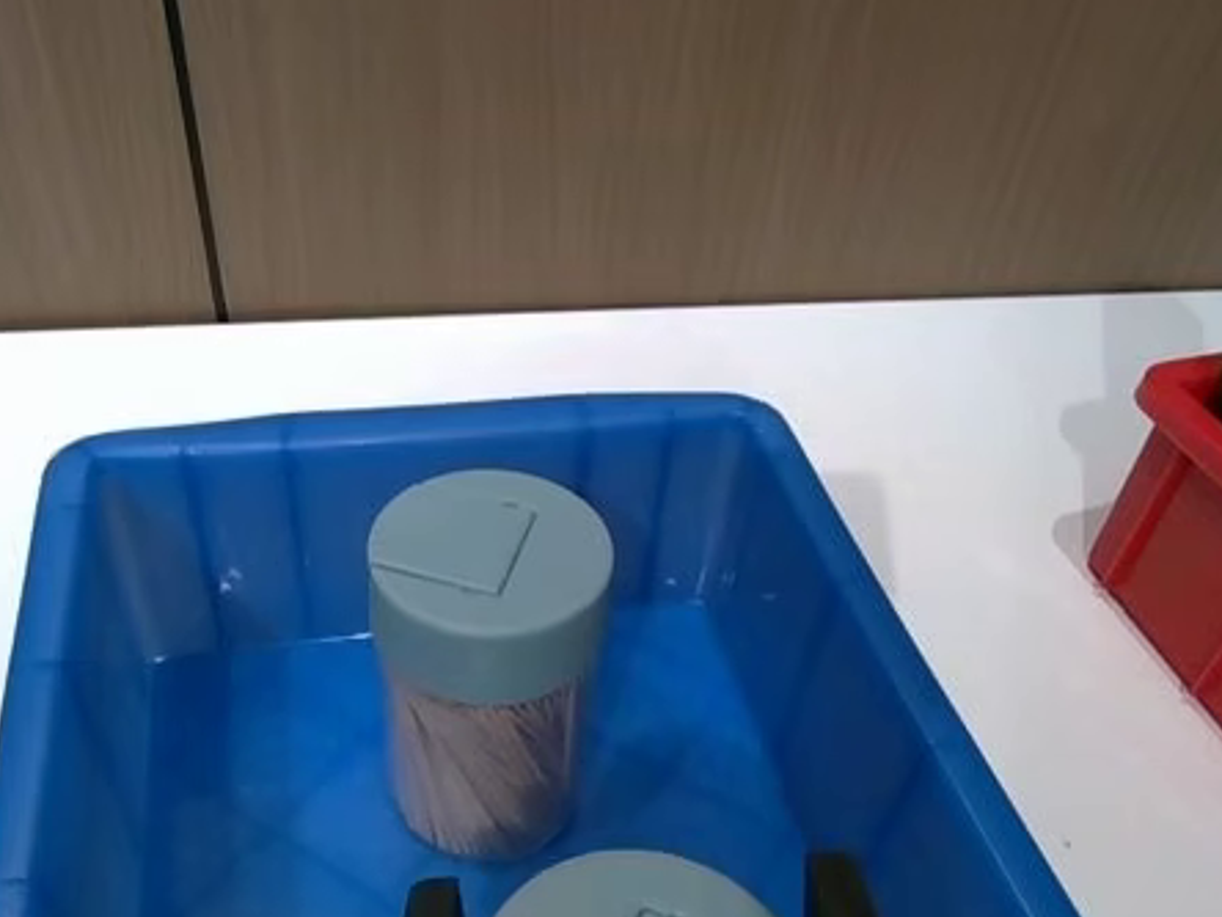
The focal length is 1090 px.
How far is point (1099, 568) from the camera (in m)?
0.36
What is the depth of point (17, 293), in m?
0.40
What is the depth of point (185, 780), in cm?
26.1
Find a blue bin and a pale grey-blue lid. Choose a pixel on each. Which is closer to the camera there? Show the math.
Blue bin: pixel (196, 857), depth ~ 24.6 cm
Pale grey-blue lid: pixel (485, 560), depth ~ 21.0 cm
Depths: 21.0 < 24.6
Closer: pale grey-blue lid
